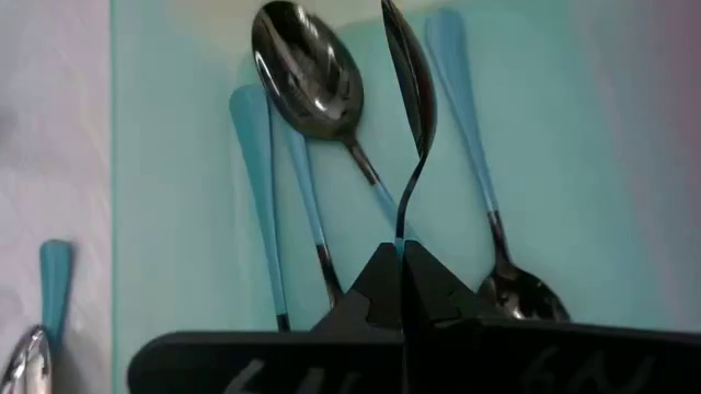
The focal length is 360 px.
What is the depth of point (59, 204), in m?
0.199
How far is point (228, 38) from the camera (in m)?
0.197
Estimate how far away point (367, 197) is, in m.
0.163
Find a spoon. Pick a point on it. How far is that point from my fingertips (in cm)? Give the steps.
Where the fingertips would meet: pixel (391, 261), depth ~ 10.9 cm
Spoon: pixel (305, 65), depth ~ 15.7 cm
Ahead = object depth - fingertip depth = 15.7 - 10.9 = 4.8 cm
Right of the fingertips ~ -3.3 cm
Down from the fingertips ~ -7.8 cm
Straight-line distance = sqrt(ahead**2 + right**2 + down**2) = sqrt(4.8**2 + (-3.3)**2 + (-7.8)**2) = 9.7 cm
